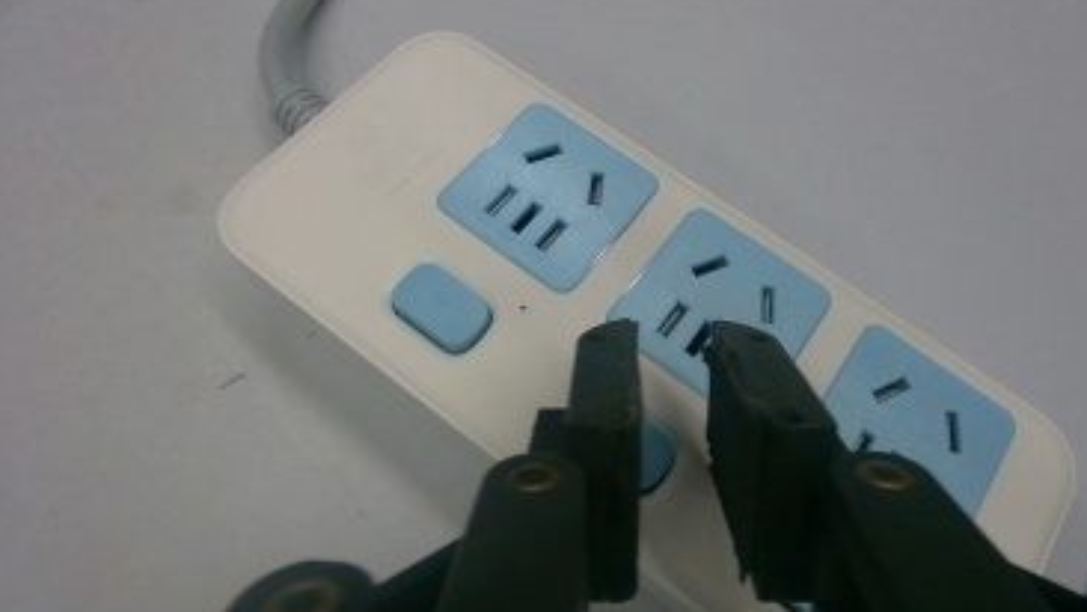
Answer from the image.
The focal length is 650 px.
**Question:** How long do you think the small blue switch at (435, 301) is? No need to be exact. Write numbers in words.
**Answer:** Two centimetres

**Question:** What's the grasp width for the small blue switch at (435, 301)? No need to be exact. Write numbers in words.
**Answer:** One centimetre

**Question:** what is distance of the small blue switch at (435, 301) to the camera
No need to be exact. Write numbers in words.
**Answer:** Twelve centimetres

